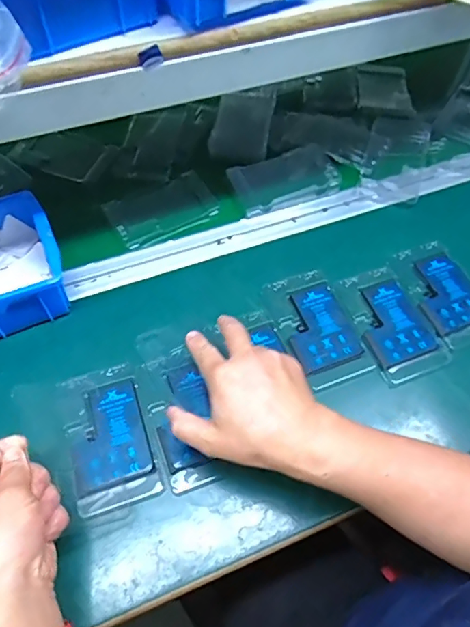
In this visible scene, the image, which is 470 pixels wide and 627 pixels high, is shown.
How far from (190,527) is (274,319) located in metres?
0.21

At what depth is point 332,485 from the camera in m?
0.35

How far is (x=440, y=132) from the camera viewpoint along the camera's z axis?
2.117 ft

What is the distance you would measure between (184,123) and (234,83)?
22.4 centimetres

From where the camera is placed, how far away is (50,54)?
0.36 m

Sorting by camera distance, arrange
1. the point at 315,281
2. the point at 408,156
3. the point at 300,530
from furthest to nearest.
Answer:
the point at 408,156 → the point at 315,281 → the point at 300,530

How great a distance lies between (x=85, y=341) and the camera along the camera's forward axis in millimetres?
505

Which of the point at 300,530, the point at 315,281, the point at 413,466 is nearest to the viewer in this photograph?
the point at 413,466

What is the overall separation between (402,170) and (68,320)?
44.6 cm

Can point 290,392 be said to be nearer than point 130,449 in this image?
Yes

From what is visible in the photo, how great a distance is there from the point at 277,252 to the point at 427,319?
0.585 feet

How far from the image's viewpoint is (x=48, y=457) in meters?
0.43

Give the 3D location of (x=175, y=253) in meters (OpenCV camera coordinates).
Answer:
(-0.069, -0.069, 0.558)

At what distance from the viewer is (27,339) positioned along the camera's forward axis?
1.654ft

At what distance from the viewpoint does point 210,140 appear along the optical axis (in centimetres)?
63.5

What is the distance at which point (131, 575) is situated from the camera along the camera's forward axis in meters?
0.39

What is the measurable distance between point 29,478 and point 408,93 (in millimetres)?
670

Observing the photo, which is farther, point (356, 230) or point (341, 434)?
point (356, 230)

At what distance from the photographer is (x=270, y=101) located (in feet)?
2.22

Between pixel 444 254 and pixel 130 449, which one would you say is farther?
pixel 444 254

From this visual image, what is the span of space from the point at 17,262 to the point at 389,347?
15.69 inches

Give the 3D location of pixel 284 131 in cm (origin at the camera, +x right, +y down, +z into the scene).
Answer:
(6.8, -25.0, 66.4)

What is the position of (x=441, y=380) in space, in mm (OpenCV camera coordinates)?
(204, 67, 479)
